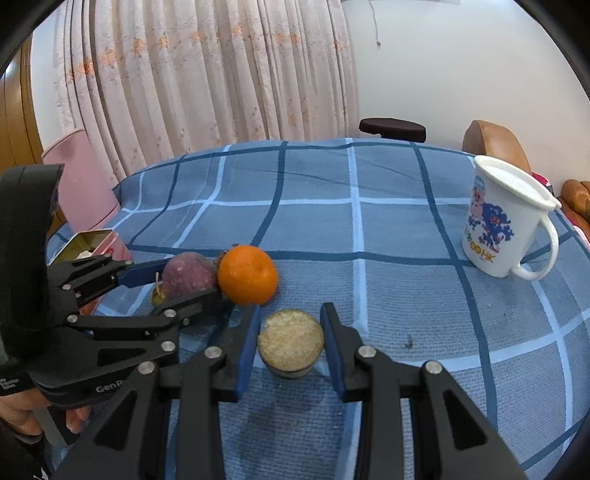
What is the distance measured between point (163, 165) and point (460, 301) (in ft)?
1.68

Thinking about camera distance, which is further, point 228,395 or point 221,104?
point 221,104

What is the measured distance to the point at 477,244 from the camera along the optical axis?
0.523 ft

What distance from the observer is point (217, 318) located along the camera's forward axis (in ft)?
0.56

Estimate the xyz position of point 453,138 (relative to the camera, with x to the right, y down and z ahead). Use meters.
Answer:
(1.635, -1.129, 1.571)

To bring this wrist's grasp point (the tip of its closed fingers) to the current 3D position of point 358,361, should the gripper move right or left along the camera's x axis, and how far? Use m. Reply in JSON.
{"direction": "right", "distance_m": 0.024}

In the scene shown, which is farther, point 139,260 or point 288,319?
point 139,260

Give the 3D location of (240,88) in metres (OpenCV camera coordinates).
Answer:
(-0.283, -0.982, 1.068)

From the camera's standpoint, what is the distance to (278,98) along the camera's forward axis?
1.30 m

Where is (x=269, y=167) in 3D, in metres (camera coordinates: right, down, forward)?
(-0.028, -0.129, 0.325)

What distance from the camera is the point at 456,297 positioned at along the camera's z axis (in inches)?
5.84

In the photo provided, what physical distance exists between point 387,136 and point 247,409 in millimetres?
1995

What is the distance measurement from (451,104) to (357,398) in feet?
8.18

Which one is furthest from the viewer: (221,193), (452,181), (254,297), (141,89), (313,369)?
(141,89)

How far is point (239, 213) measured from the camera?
28.7cm

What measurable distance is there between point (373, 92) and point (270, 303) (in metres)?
2.52

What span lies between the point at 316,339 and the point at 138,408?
0.08 m

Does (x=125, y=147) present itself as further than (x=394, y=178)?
Yes

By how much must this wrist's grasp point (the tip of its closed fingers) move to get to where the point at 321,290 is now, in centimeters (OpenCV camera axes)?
(2.6, -0.7, 4.7)

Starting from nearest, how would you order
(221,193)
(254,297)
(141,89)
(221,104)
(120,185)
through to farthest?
(254,297), (221,193), (120,185), (141,89), (221,104)

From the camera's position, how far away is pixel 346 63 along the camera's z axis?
5.177 feet

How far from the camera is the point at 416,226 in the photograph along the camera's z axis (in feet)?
0.73

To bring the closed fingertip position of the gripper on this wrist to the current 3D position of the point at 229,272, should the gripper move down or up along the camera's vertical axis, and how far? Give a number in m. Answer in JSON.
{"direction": "up", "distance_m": 0.023}

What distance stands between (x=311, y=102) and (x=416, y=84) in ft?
3.73

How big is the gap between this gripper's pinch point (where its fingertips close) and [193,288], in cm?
7.1

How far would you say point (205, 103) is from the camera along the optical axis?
979mm

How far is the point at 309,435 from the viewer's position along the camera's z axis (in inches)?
3.83
